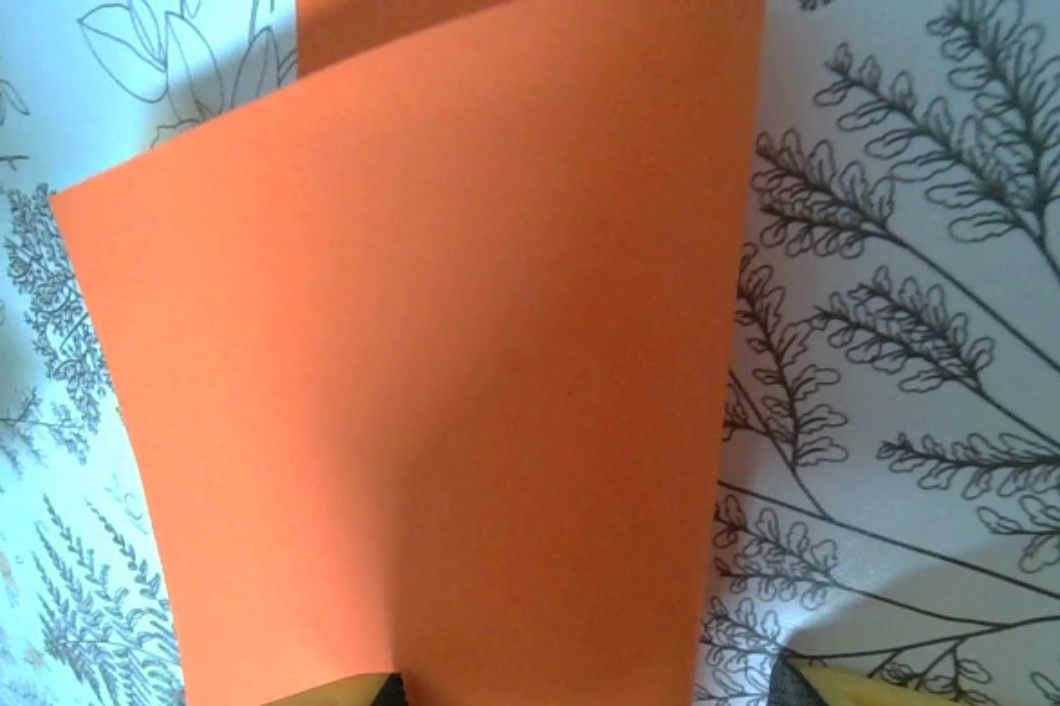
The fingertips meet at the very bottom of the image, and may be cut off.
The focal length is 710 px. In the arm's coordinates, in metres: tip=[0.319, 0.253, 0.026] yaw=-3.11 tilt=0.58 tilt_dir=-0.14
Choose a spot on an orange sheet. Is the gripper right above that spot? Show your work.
Orange sheet: pixel (410, 302)
Where the gripper would land: (608, 682)
Gap right in the image ≈ -0.027 m
Gap up in the image ≈ 0.051 m
Image right, in the arm's axes = (cos(yaw), sin(yaw)) = (cos(-3.11), sin(-3.11)) = (-1.000, -0.032)
Image up, in the arm's axes = (-sin(yaw), cos(yaw)) = (0.032, -1.000)
Move = gap right * image right + gap up * image up = -0.027 * (-1.000, -0.032) + 0.051 * (0.032, -1.000) = (0.029, -0.050) m
Target = tip + move = (0.319, 0.253) + (0.029, -0.050) = (0.348, 0.203) m
Length of the move = sqrt(0.029^2 + (-0.050)^2) = 0.058 m
Lined up (within 0.02 m)? 0.058 >= 0.02, so no
